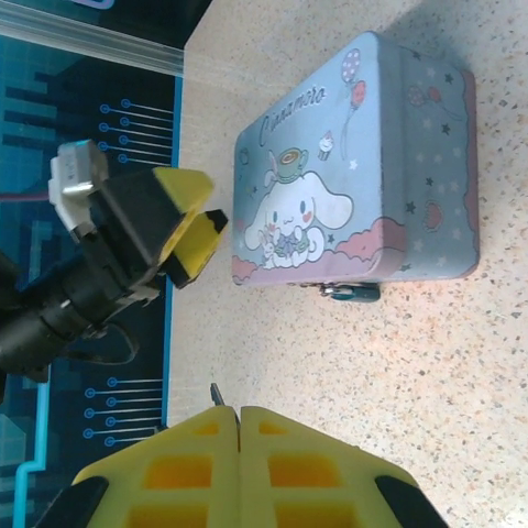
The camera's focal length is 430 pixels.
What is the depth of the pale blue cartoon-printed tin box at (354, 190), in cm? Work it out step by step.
Real size ≈ 12.9 cm
Edge pixels: (353, 41), (356, 281)
Apparent size = sqrt((356 - 353)^2 + (281 - 41)^2) = 240 px
Distance from the camera = focal length * real size / apparent size = 430 * 12.9 / 240 = 23.1 cm
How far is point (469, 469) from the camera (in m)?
0.235
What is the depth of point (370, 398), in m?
0.308
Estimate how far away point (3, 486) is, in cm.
72.4
